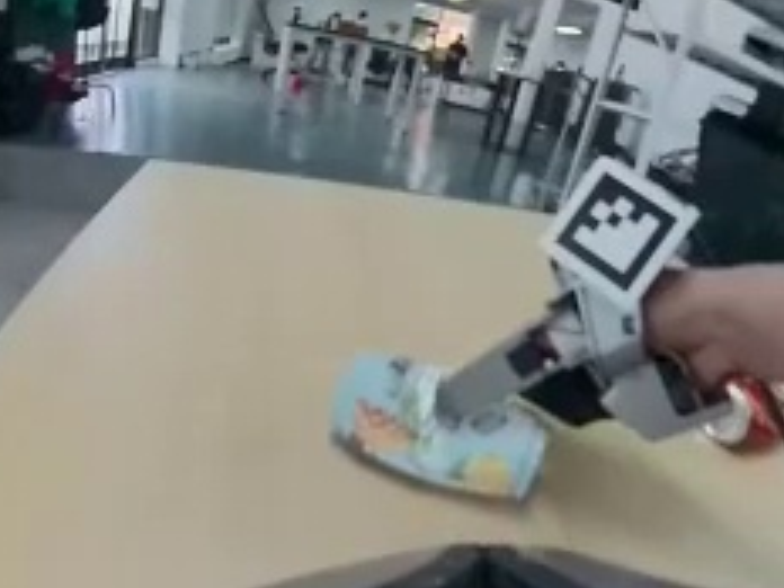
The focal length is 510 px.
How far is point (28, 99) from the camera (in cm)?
202.6
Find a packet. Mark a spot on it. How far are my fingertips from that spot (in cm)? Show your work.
Where the fingertips would meet: pixel (497, 534), depth ≈ 11.0 cm
Packet: pixel (427, 434), depth ≈ 34.4 cm
Forward = object depth - fingertip depth = 34.4 - 11.0 = 23.4 cm
Right of the fingertips ≈ -3.2 cm
Down from the fingertips ≈ 3.9 cm
Total distance = √(forward² + right² + down²) = √(23.4² + (-3.2)² + 3.9²) = 23.9 cm
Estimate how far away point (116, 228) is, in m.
0.533
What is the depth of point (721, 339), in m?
0.297
